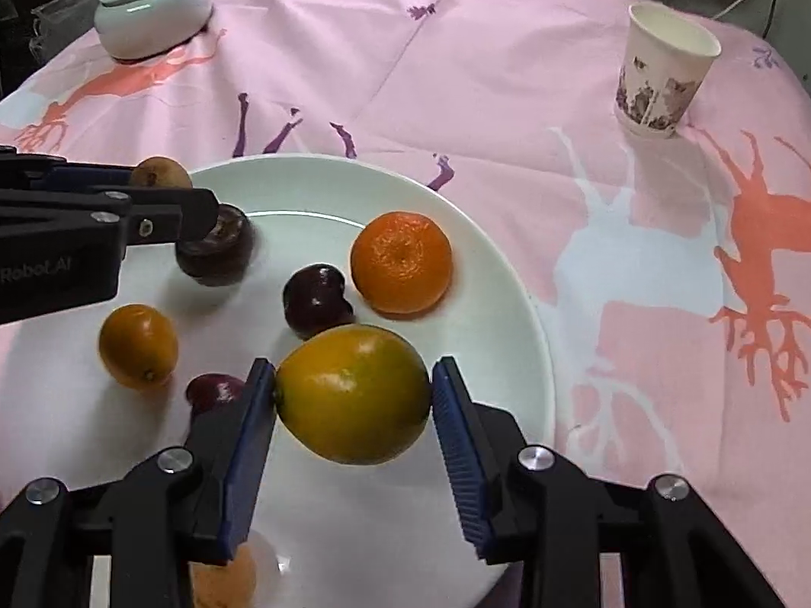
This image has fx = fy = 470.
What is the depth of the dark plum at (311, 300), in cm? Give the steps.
Real size ≈ 2.9 cm
Edges: (283, 311), (345, 288)
Size in pixels = √((345 − 283)² + (311 − 288)²) = 66 px
Depth = focal length × real size / size in pixels = 470 × 2.9 / 66 = 20.7 cm
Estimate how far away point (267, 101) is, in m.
0.339
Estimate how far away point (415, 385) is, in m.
0.112
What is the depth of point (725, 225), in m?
0.224
